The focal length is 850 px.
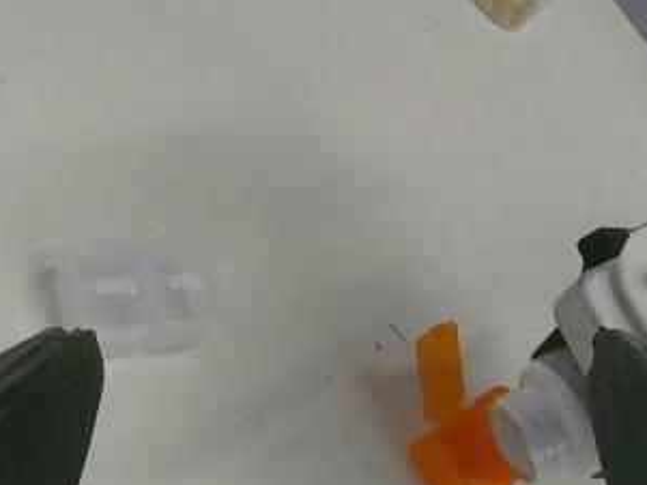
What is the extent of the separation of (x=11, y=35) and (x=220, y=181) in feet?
0.366

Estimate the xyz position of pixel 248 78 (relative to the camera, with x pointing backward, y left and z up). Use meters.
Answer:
(-0.442, 0.039, 0.086)

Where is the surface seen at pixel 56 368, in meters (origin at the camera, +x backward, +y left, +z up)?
(-0.131, 0.041, -0.019)

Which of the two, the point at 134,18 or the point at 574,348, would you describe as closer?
the point at 574,348

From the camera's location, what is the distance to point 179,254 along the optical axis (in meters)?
0.333

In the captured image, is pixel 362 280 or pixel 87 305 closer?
pixel 87 305

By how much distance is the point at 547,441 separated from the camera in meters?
0.323

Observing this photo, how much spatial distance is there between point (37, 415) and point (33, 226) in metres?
0.220

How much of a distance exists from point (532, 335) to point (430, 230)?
7.9cm

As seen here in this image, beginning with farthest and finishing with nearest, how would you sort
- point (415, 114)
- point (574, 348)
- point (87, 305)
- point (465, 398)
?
point (415, 114) → point (465, 398) → point (87, 305) → point (574, 348)

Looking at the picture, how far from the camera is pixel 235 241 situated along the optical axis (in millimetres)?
380

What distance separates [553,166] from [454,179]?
104mm

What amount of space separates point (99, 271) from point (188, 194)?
80 millimetres

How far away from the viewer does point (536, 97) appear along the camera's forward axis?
0.599 meters

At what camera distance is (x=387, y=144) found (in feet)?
1.562

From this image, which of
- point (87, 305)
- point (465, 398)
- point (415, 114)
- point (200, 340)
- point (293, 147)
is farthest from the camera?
point (415, 114)

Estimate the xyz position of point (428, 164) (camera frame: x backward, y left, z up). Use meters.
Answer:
(-0.489, -0.061, 0.045)

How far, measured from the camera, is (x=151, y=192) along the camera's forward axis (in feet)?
1.209

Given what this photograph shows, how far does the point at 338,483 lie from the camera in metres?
0.342

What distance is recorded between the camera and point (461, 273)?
453mm

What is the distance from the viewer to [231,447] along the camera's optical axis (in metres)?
0.324

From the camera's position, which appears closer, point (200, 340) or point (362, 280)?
point (200, 340)

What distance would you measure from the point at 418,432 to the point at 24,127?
0.706 ft
